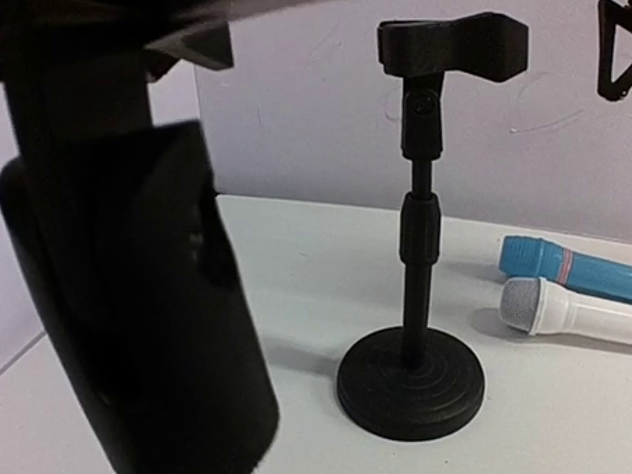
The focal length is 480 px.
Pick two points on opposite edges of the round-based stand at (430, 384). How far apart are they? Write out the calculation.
True size ≈ 10.5 cm
Opposite edges: (337, 384), (483, 384)
Size in the image = 483 - 337 = 146 px
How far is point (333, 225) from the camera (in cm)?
58.6
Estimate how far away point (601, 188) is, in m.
0.535
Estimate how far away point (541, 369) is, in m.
0.349
